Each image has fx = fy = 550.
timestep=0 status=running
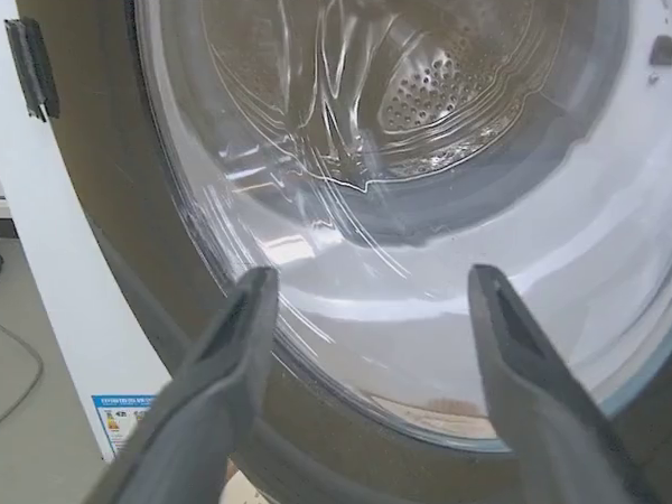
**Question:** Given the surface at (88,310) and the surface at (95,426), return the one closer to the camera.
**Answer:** the surface at (88,310)

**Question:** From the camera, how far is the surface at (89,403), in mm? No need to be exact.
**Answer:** 576 mm

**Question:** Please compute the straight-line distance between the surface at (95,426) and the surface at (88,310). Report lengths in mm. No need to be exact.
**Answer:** 163 mm

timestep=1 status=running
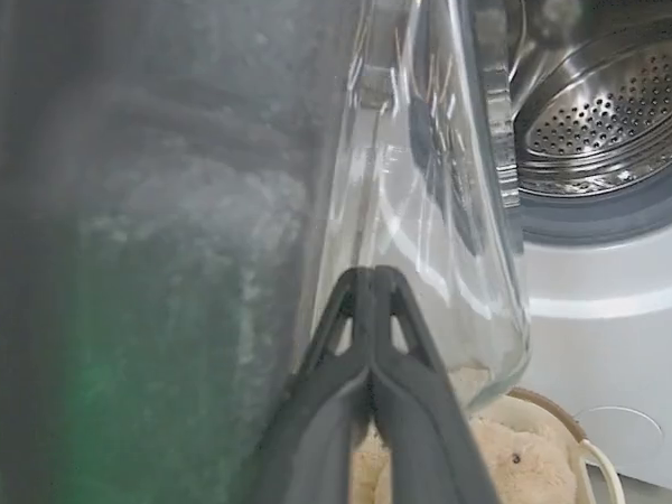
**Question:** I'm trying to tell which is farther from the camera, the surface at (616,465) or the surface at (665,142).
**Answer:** the surface at (616,465)

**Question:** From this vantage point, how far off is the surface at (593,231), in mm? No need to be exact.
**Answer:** 529 mm

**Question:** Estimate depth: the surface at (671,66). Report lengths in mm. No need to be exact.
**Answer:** 455 mm

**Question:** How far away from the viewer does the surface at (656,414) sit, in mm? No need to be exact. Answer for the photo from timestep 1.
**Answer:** 598 mm

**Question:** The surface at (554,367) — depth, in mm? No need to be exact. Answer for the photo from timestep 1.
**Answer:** 606 mm

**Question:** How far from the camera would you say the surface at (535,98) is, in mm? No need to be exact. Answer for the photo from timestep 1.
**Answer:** 508 mm

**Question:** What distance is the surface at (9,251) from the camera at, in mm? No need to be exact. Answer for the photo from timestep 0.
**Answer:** 1033 mm

